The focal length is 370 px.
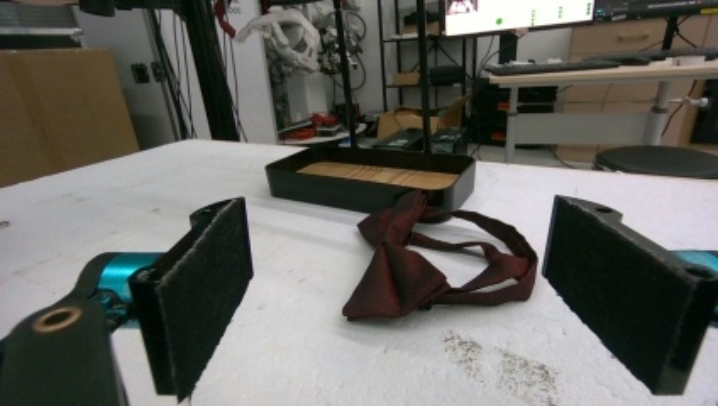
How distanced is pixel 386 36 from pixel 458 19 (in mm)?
1788

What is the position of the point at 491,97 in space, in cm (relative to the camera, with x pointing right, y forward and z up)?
(97.1, 268.3, 76.8)

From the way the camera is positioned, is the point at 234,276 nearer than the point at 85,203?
Yes

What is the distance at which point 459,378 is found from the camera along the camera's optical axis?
160 millimetres

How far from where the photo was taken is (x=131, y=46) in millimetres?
1992

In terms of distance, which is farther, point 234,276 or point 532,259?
point 532,259

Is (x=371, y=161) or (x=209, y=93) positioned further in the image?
(x=209, y=93)

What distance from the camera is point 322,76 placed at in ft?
10.242

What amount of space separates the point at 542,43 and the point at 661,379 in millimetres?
3017

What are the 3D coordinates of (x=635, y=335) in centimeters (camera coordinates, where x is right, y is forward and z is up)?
(5.2, 6.9, -2.5)

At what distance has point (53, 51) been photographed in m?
1.562

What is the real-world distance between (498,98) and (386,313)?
279.5 centimetres

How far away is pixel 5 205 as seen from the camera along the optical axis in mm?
433

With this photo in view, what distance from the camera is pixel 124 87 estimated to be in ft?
7.050

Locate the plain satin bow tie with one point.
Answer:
(424,261)

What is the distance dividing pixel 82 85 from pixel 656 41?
282.8 cm

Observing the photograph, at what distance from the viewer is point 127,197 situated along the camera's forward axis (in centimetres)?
42.1

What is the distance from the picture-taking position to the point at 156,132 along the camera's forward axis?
7.134 ft
